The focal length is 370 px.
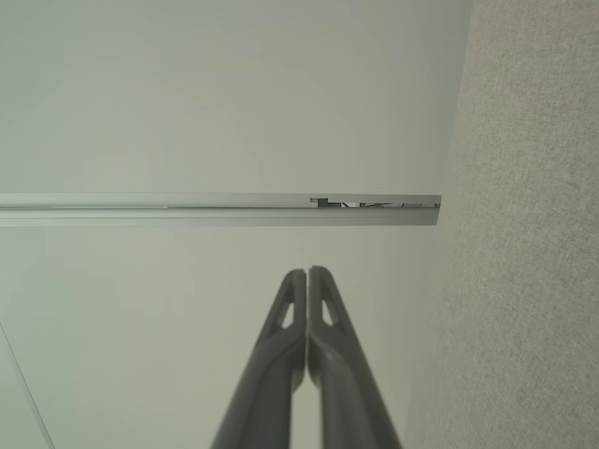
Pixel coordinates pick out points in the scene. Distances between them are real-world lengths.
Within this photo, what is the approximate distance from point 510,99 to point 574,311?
14.9cm

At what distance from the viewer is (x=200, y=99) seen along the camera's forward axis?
0.667 meters

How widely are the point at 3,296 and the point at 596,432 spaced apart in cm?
104.0

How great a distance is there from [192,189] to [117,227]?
0.182 m

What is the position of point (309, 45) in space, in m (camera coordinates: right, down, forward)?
(0.018, -0.300, 0.632)

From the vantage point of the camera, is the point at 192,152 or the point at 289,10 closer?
the point at 289,10

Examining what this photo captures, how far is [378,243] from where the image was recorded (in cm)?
75.6

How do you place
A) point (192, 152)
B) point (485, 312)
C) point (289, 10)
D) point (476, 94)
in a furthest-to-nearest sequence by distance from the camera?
point (192, 152), point (289, 10), point (476, 94), point (485, 312)

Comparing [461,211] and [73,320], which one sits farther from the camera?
[73,320]

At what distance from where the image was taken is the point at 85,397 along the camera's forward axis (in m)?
0.909

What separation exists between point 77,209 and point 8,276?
0.246 m

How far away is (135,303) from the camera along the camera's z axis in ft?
2.673

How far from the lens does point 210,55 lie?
0.641 m

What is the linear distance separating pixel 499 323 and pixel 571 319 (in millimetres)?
69

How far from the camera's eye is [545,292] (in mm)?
198

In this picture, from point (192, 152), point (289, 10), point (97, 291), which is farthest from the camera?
point (97, 291)

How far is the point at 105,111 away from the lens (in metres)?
0.678

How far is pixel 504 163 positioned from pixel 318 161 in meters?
0.463

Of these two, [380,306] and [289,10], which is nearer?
[289,10]

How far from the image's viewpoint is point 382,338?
2.734 ft

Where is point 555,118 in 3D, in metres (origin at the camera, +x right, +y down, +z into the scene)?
(0.141, -0.058, 0.201)

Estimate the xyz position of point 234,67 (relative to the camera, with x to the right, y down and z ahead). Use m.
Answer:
(-0.111, -0.270, 0.647)

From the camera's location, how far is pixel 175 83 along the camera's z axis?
65.9 cm
